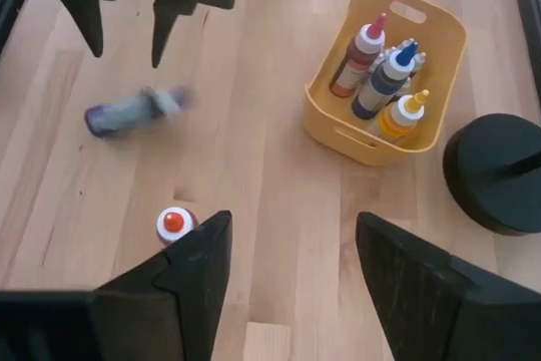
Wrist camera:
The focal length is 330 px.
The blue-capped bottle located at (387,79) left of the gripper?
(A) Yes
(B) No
B
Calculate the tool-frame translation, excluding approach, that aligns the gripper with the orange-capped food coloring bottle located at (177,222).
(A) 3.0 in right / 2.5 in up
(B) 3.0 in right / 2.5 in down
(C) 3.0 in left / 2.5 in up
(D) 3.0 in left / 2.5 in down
D
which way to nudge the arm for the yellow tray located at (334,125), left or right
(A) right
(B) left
A
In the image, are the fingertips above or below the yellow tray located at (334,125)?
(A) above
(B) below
B
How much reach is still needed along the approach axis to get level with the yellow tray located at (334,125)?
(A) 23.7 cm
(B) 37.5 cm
A
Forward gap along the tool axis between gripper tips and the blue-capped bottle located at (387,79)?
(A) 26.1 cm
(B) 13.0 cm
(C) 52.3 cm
A
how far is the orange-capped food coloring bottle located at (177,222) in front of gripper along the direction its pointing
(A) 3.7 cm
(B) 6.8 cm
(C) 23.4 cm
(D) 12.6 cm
D
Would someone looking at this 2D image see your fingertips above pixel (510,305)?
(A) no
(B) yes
B
